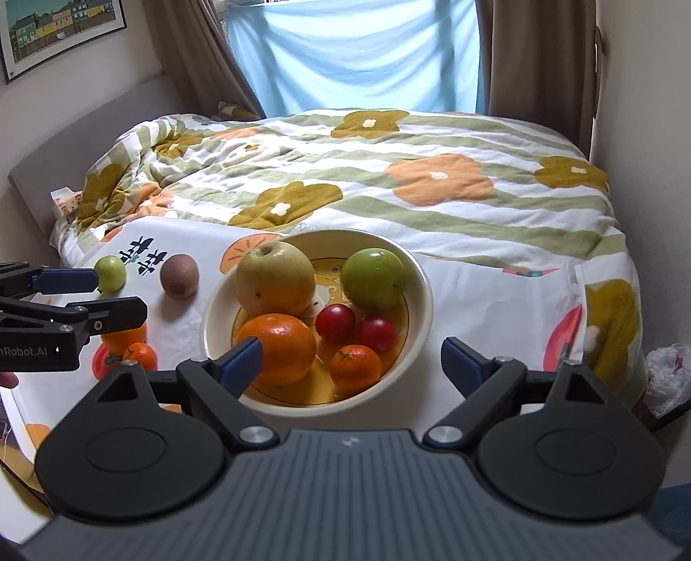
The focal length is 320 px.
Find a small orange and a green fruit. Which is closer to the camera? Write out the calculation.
Small orange: pixel (356, 365), depth ≈ 21.2 cm
Green fruit: pixel (372, 277), depth ≈ 25.5 cm
Compare the depths: 21.2 < 25.5
Closer to the camera: small orange
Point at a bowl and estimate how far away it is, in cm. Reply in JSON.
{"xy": [327, 248], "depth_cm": 33.5}
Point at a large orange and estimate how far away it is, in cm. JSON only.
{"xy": [289, 345], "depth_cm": 21.3}
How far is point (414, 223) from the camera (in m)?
0.671
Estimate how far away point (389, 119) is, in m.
1.093
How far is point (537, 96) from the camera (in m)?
1.020
